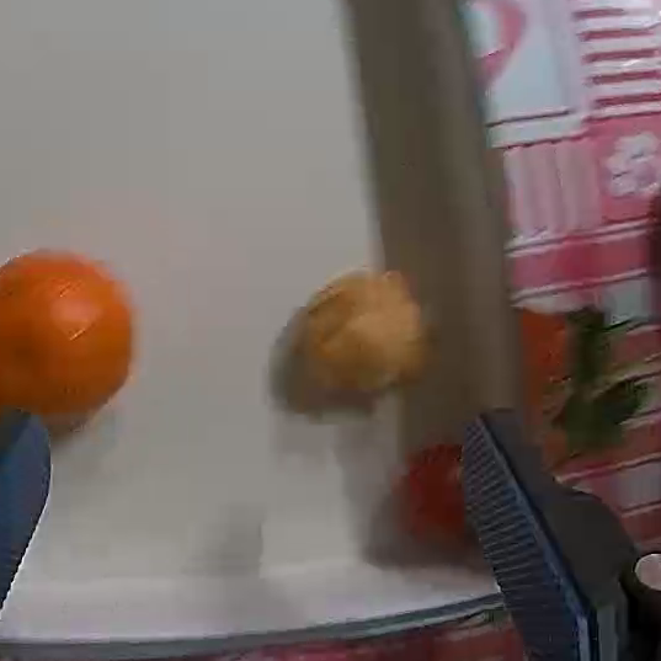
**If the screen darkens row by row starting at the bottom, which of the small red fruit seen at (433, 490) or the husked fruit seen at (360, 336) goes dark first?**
The small red fruit

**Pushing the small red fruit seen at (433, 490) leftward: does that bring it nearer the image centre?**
Yes

